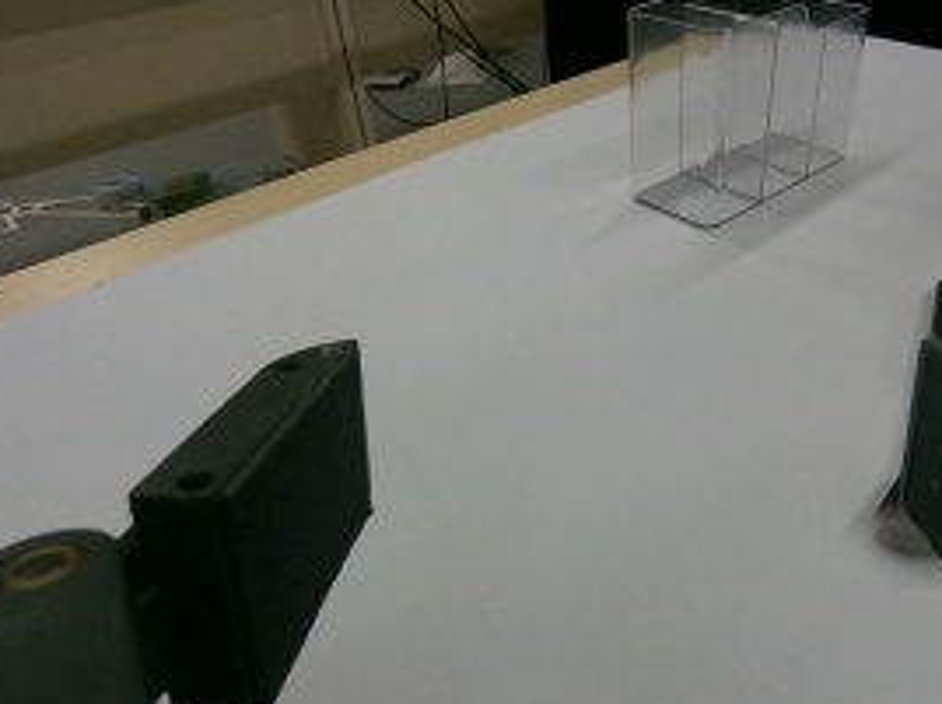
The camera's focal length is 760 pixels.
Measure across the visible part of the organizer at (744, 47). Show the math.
Real size ≈ 12.4 cm
Edges: (633, 99), (853, 93)
Apparent size = √((853 − 633)² + (99 − 93)²) = 220 px
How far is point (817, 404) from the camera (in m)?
0.298
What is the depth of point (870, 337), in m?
0.331
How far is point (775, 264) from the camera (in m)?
0.379
